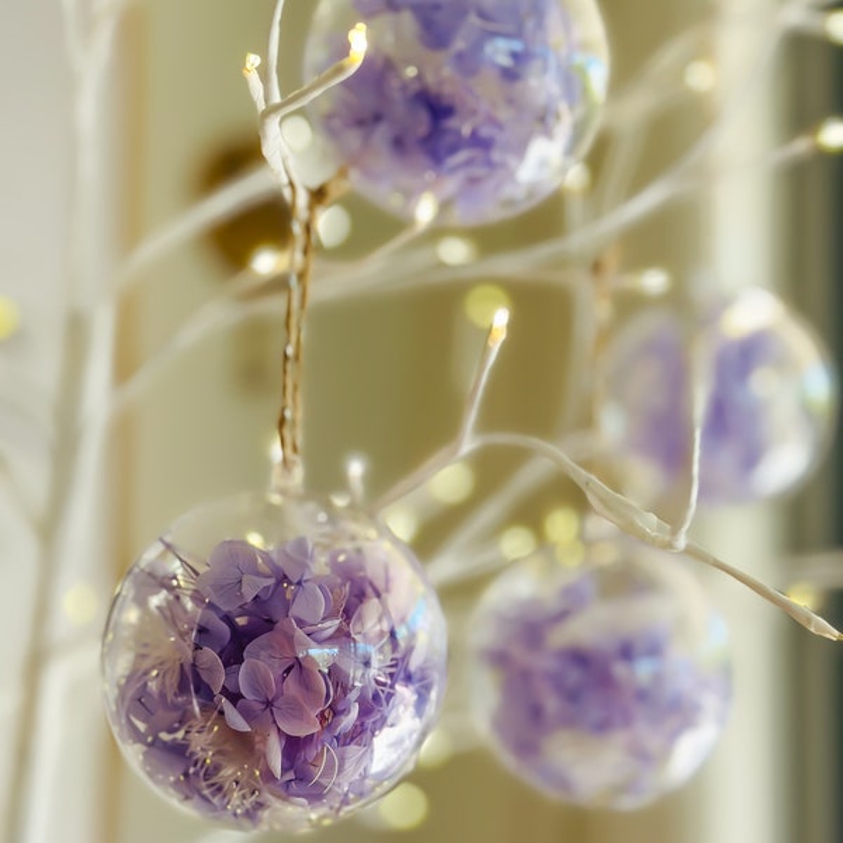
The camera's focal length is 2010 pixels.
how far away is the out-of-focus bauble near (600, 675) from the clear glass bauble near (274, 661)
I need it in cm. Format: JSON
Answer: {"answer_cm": 16.0}
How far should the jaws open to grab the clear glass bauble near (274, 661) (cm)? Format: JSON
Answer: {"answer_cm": 7.9}
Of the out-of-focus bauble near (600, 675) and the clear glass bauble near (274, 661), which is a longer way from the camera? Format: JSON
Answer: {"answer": "out-of-focus bauble"}
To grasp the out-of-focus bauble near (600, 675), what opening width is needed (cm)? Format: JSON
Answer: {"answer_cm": 8.1}
